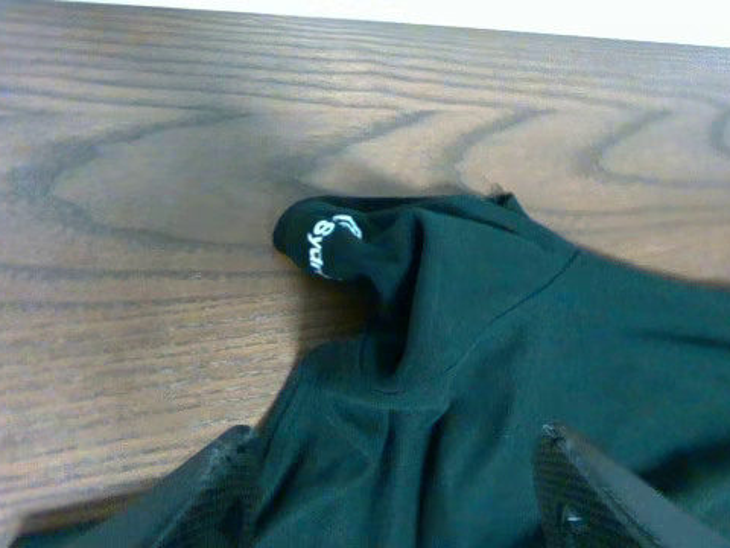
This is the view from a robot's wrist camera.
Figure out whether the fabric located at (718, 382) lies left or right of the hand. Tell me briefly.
Should be right.
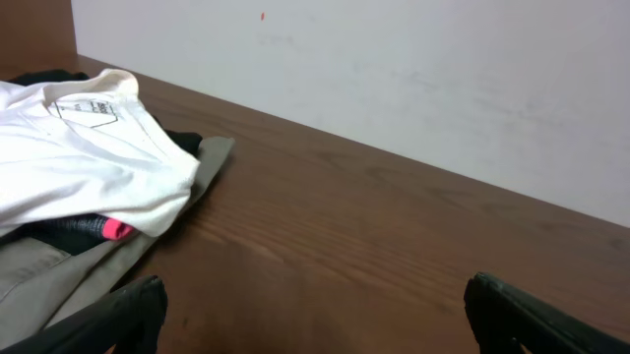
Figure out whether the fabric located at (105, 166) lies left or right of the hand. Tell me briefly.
Should be left.
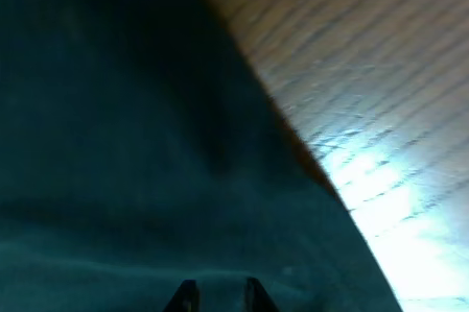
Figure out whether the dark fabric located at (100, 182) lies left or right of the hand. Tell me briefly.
Should be left.
